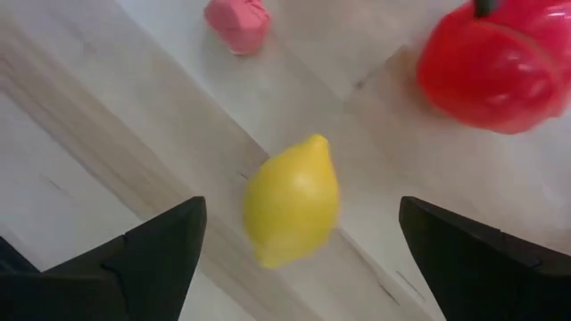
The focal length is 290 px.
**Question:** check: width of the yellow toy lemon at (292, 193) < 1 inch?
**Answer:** nope

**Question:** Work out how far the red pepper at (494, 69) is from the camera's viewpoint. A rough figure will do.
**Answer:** 4 inches

